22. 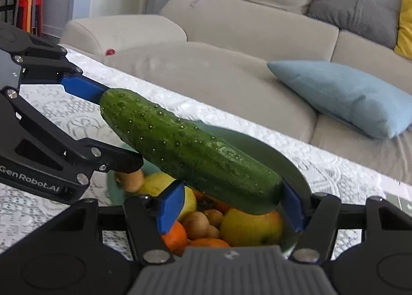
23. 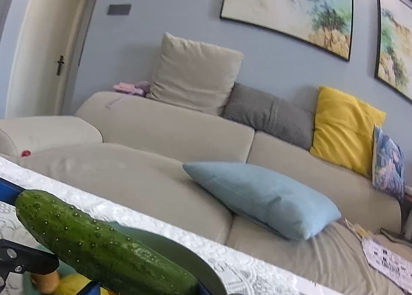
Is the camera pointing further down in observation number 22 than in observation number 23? yes
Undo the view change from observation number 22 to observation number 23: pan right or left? left
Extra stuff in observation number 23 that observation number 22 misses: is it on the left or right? right
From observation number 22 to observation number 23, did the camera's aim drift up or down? up
